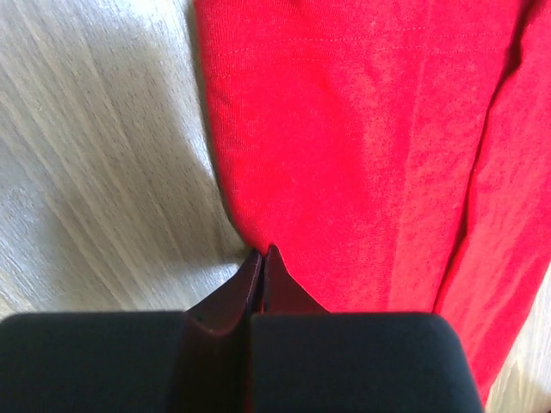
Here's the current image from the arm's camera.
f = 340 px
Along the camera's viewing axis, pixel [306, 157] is 141 millimetres out.
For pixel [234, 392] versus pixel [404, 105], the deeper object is pixel [404, 105].
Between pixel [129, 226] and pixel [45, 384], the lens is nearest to pixel [45, 384].
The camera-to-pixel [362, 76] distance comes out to 137 millimetres.
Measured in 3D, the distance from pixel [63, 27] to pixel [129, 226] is 64 millimetres.
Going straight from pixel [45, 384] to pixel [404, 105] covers 158 millimetres.
